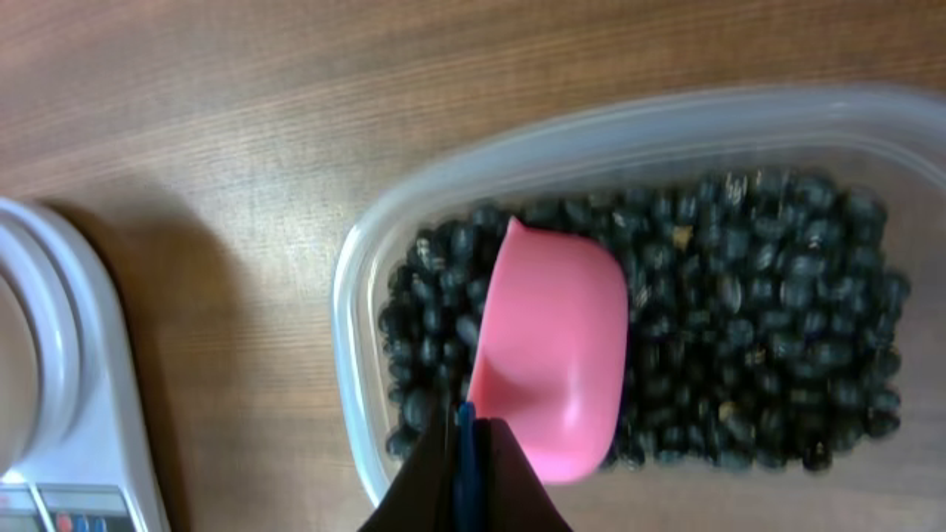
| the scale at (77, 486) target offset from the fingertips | Left 21.1 cm, down 14.4 cm and forward 11.0 cm |
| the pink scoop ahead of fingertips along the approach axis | 2.6 cm |
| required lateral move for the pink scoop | Right |
